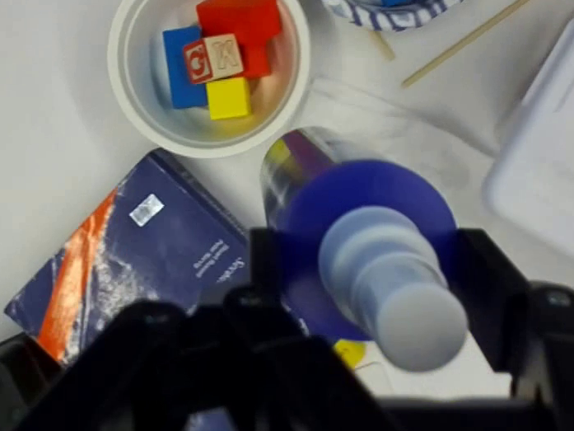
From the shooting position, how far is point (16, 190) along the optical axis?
1.747 feet

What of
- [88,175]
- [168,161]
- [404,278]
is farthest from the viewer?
[88,175]

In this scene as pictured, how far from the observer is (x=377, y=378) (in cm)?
54.7

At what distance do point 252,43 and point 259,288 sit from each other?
368 mm

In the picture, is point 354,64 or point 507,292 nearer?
point 507,292

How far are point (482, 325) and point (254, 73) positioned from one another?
1.206ft

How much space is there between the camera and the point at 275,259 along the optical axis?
145mm

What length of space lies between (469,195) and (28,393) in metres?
0.40

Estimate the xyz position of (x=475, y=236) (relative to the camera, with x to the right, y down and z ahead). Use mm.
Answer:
(48, 5, 159)

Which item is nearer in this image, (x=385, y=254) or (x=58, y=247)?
(x=385, y=254)

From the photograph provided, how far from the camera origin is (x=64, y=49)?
20.26 inches

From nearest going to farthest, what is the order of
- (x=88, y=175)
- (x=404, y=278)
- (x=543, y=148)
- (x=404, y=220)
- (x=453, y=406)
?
(x=453, y=406)
(x=404, y=278)
(x=404, y=220)
(x=543, y=148)
(x=88, y=175)

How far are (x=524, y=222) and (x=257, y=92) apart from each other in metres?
0.23

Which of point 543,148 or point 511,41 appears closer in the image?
point 543,148

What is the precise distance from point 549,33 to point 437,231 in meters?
0.41

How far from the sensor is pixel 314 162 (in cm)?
18.3

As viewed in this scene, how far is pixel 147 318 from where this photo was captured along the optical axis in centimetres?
11.4

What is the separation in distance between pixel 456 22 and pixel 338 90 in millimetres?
112

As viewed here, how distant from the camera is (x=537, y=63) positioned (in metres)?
0.51

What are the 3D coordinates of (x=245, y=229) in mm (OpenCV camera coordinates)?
(-37, 12, 528)

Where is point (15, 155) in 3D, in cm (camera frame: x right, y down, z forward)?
(-24.4, -5.4, 52.8)

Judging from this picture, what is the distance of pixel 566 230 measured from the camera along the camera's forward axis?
401 millimetres

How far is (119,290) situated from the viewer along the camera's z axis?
498mm
